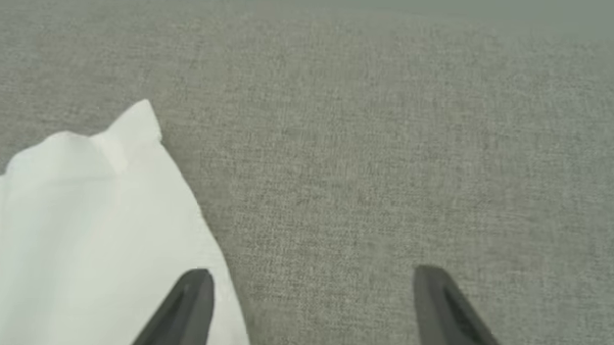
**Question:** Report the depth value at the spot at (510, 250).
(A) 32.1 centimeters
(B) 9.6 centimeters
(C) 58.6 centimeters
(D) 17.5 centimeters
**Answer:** D

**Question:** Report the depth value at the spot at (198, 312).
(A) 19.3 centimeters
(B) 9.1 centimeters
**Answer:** B

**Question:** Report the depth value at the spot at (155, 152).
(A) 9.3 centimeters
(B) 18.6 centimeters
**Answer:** B

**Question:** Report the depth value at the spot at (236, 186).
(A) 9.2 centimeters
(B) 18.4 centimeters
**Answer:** B

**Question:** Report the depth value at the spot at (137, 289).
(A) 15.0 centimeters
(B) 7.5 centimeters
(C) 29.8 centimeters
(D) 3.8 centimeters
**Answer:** A

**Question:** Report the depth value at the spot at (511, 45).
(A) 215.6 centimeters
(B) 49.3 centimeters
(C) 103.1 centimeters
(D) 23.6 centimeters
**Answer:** D

